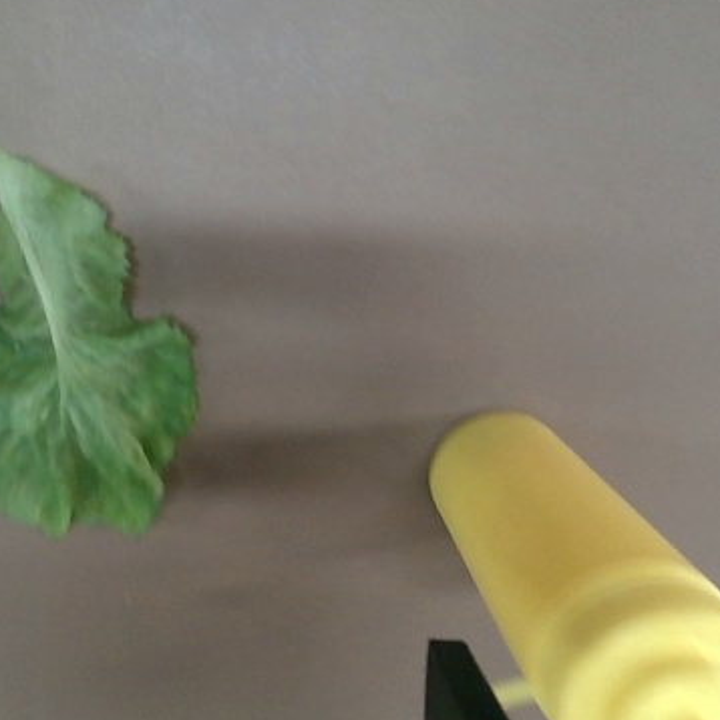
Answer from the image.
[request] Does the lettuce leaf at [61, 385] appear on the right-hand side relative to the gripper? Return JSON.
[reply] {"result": false}
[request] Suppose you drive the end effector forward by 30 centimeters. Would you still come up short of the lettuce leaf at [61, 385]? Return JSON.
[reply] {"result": false}
